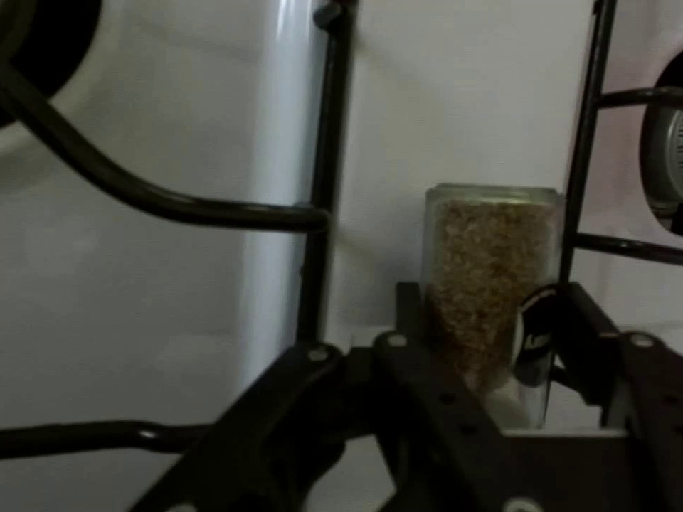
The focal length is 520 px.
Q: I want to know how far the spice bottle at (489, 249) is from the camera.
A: around 137 mm
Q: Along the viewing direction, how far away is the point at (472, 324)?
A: around 141 mm
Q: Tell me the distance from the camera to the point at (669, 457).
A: around 75 mm
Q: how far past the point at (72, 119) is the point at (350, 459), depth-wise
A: around 25 mm
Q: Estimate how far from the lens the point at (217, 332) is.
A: around 182 mm
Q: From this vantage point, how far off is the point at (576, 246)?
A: around 205 mm
